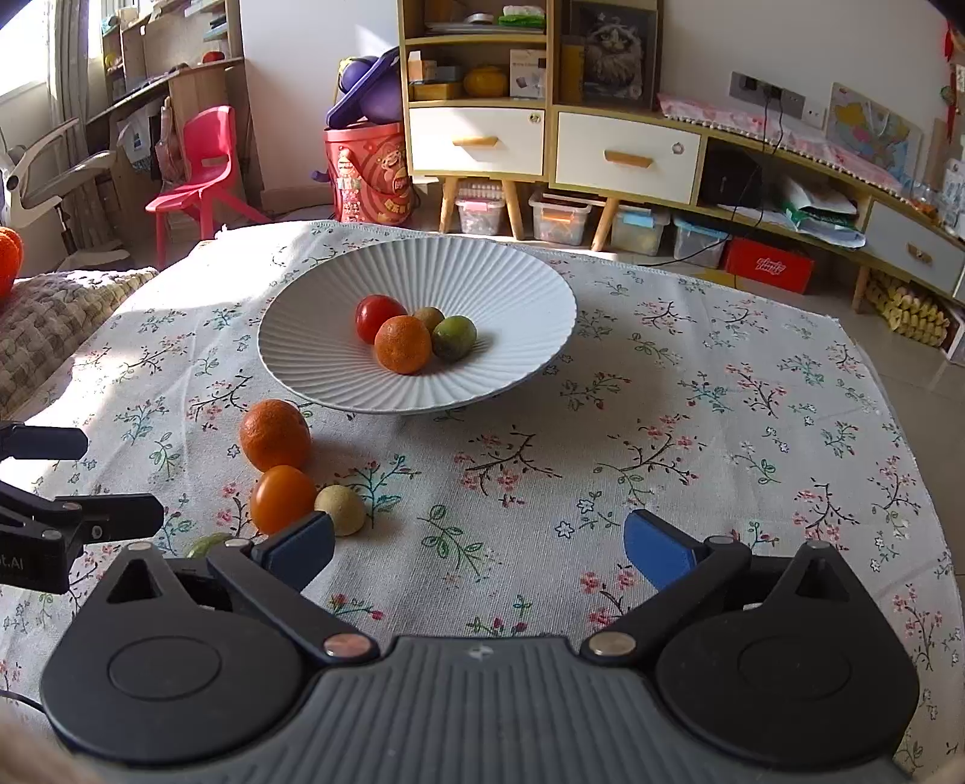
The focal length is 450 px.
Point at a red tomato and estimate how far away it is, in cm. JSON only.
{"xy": [377, 309], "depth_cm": 29.2}
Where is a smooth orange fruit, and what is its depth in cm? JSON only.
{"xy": [403, 341], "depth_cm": 26.6}
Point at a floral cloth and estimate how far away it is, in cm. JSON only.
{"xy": [718, 409], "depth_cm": 27.4}
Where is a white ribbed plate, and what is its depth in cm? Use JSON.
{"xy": [520, 306], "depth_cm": 30.7}
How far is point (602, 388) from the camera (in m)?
0.288
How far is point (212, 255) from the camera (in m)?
0.439
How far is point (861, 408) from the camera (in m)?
0.275
